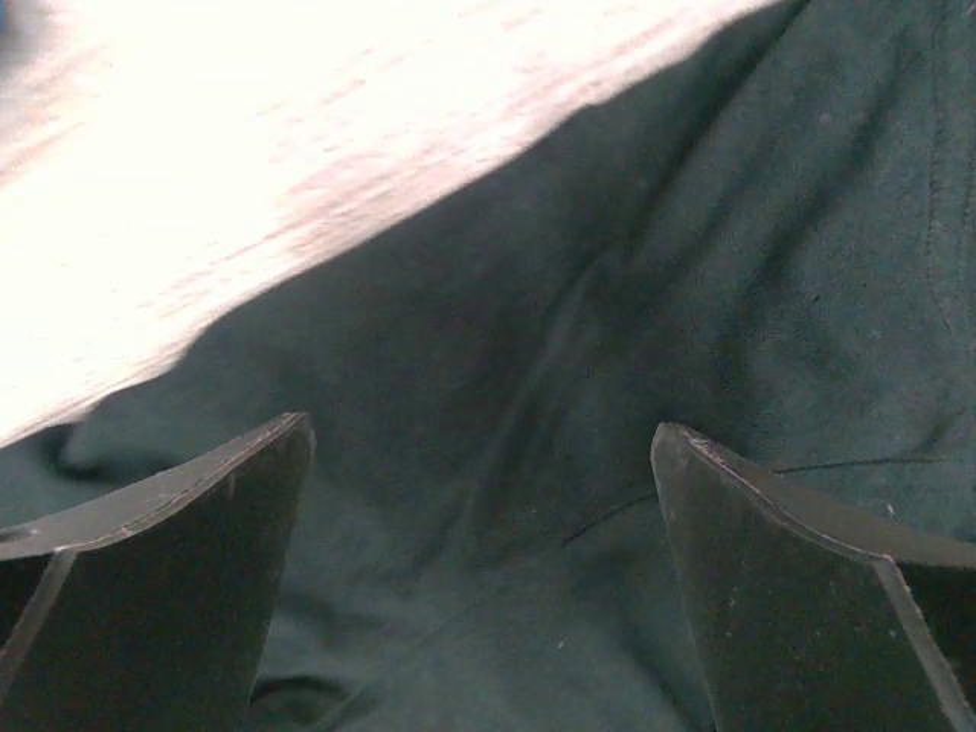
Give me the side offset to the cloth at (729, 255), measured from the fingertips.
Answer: right: 6.3 centimeters
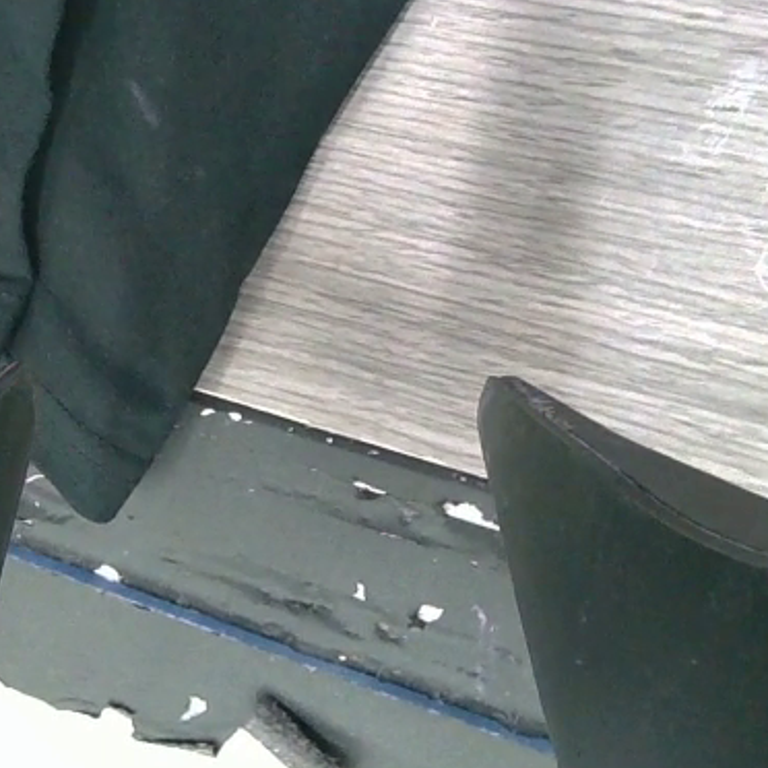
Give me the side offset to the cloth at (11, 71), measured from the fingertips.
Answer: left: 5.6 centimeters
